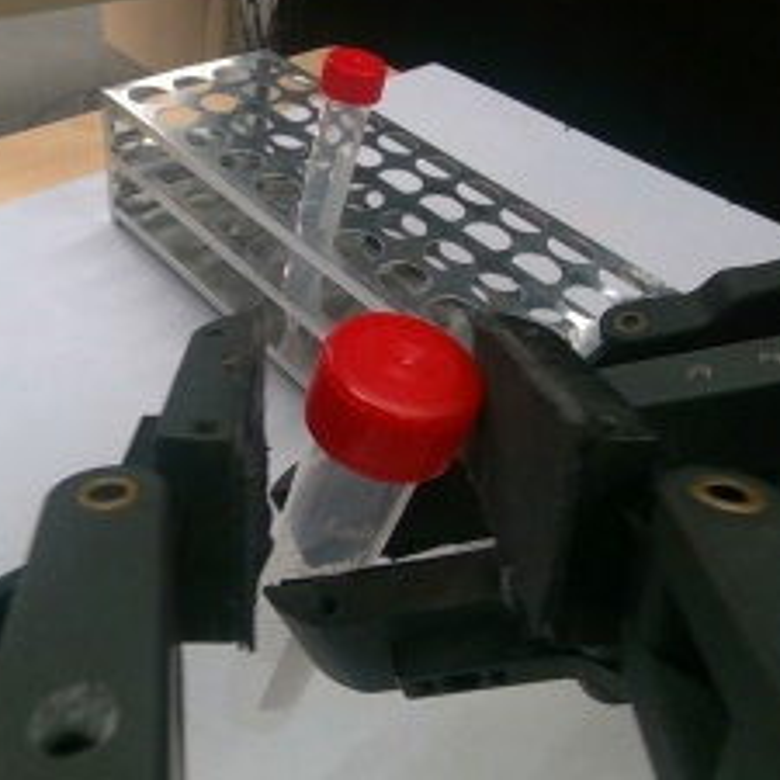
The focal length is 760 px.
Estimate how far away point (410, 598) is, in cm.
10.6
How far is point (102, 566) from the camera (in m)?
0.061
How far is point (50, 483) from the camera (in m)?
0.274
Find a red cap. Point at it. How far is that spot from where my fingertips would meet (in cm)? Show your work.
Where the fingertips would meet: at (357, 377), depth: about 11.2 cm
Red cap: at (396, 379), depth: about 9.2 cm
Ahead = object depth - fingertip depth = 9.2 - 11.2 = -2.0 cm
Right of the fingertips: about 0.3 cm
Down from the fingertips: about 0.0 cm
Straight-line distance = sqrt(ahead^2 + right^2 + down^2) = sqrt((-2.0)^2 + 0.3^2 + 0.0^2) = 2.0 cm
